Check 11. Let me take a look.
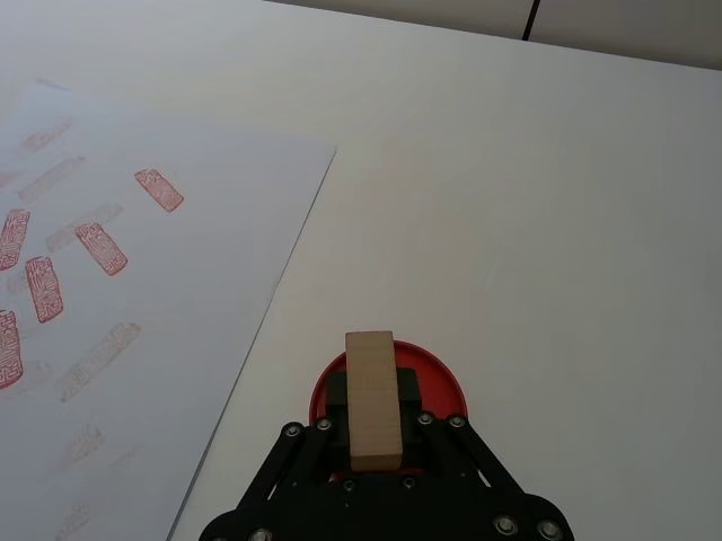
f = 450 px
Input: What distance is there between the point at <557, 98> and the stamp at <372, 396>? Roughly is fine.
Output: I get 22 cm.
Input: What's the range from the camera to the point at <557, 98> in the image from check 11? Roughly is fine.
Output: The camera is 27 cm from the point at <557, 98> in the image from check 11.
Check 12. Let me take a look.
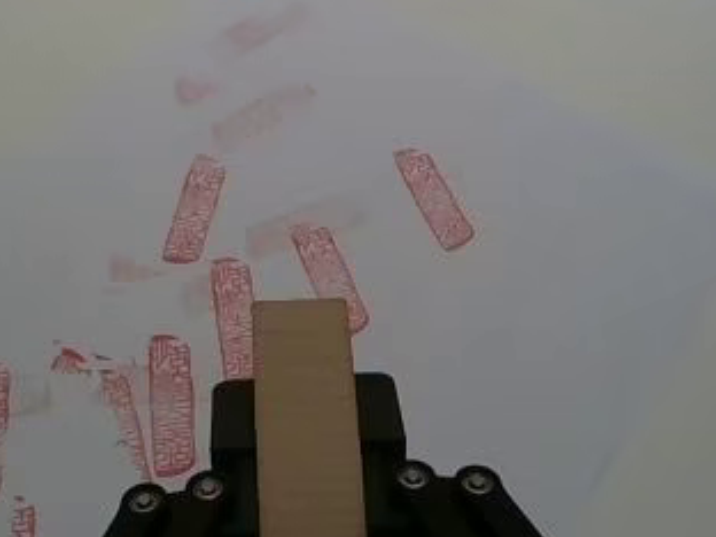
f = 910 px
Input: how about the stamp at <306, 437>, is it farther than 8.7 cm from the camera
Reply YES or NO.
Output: YES
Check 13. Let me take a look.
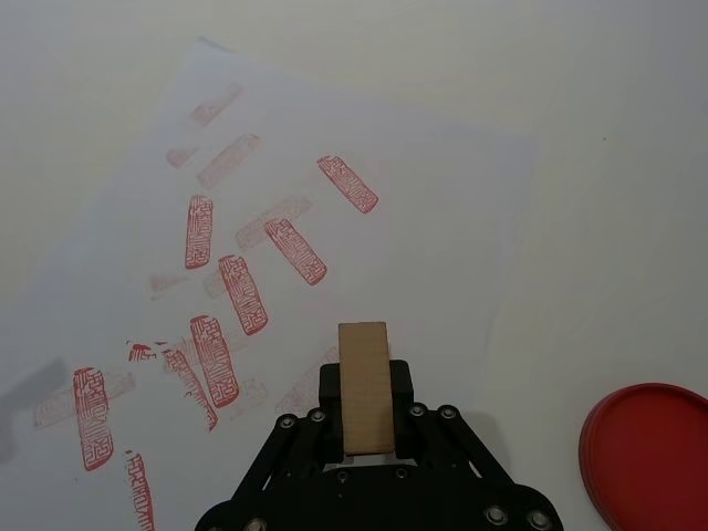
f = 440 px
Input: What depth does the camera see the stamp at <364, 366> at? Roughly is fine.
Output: Somewhere near 15 cm.
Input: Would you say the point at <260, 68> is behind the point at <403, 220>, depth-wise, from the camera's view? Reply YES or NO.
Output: YES
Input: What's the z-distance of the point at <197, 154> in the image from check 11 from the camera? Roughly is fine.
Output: That's 26 cm.
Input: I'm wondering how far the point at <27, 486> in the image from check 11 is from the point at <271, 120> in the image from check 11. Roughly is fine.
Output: Roughly 21 cm.
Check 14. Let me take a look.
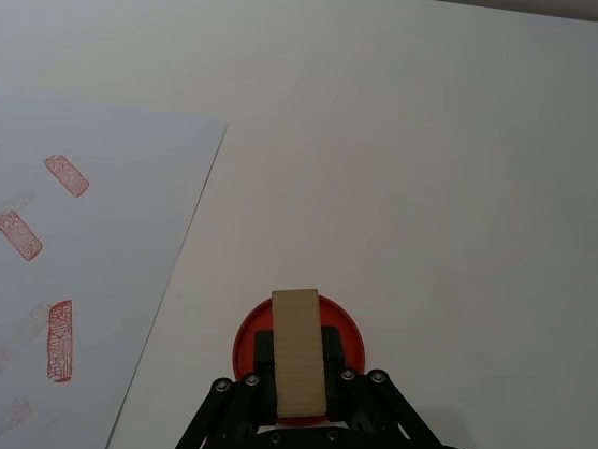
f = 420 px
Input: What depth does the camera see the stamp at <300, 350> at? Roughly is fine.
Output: That's 15 cm.
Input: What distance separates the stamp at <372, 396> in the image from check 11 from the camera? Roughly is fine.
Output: Around 15 cm.
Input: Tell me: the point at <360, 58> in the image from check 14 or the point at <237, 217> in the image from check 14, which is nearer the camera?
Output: That would be the point at <237, 217> in the image from check 14.
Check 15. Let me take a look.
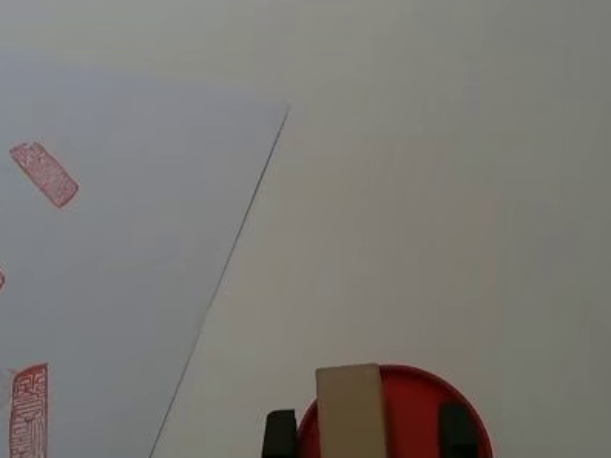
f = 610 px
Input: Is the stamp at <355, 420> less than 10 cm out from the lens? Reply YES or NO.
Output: NO
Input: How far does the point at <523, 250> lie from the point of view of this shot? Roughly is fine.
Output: It's about 22 cm away.
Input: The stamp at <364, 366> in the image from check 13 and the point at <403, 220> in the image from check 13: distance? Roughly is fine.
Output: approx 7 cm
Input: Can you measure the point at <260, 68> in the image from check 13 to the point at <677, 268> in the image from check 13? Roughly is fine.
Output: 22 cm or so.
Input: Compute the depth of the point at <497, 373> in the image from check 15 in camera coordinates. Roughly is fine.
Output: I'd estimate 20 cm.
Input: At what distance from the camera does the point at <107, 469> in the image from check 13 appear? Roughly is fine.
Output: It's 17 cm away.
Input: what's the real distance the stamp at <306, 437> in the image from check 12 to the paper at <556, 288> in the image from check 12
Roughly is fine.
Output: Just about 15 cm.
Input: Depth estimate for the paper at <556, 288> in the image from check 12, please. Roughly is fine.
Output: The paper at <556, 288> in the image from check 12 sits about 28 cm away.
